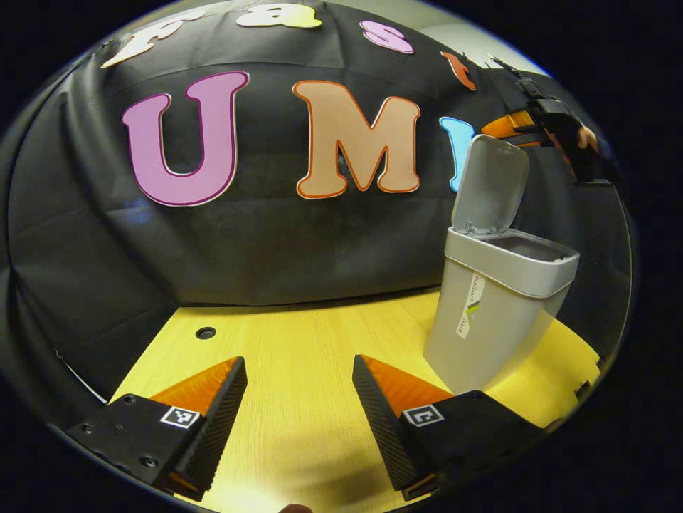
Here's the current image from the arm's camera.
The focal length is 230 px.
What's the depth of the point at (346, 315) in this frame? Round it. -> About 0.56 m
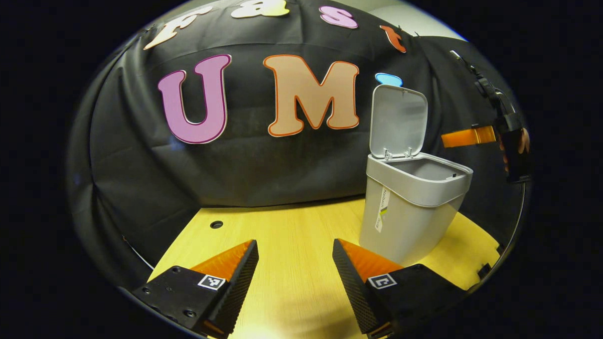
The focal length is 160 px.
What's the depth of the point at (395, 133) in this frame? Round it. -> About 0.31 m
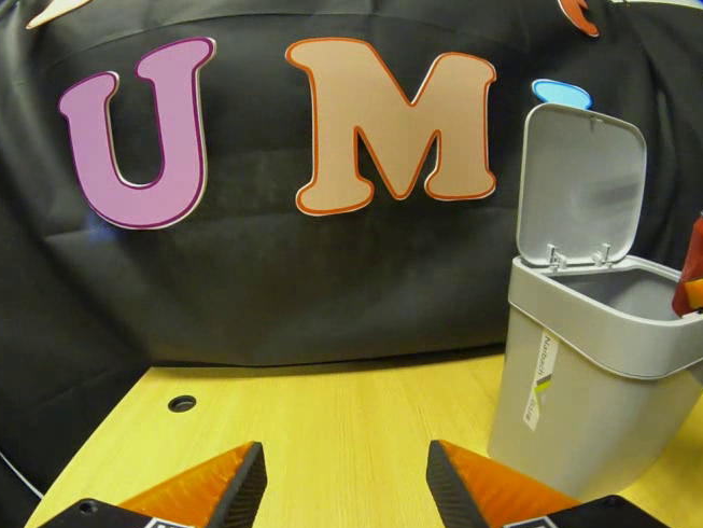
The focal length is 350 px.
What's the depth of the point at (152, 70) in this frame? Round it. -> About 0.33 m
